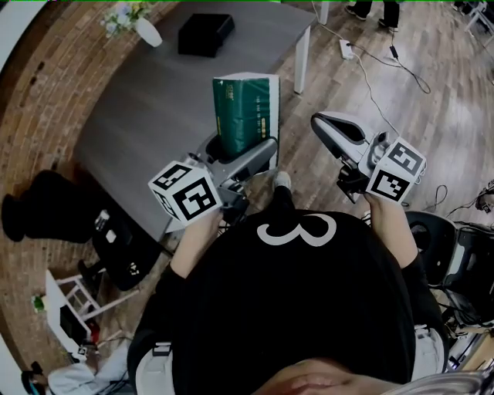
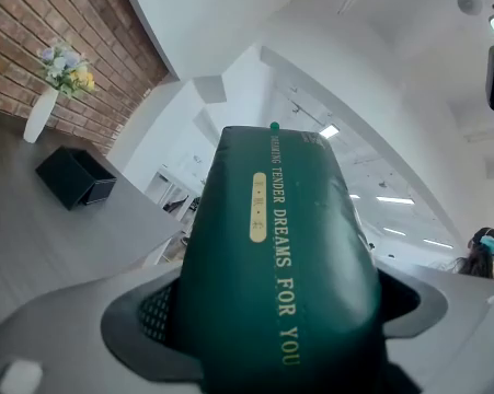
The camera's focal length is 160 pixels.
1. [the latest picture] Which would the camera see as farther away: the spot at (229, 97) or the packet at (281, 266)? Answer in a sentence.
Measured from the camera, the farther of the spot at (229, 97) and the packet at (281, 266) is the spot at (229, 97).
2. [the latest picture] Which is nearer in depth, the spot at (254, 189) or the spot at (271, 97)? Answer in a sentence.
Comparing the spot at (254, 189) with the spot at (271, 97), the nearer to the camera is the spot at (254, 189).
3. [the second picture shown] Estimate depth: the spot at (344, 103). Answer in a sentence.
From the lens, the spot at (344, 103) is about 42.3 inches away.
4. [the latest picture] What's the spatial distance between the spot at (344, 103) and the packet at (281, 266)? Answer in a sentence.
The spot at (344, 103) and the packet at (281, 266) sit about 58.9 inches from each other.
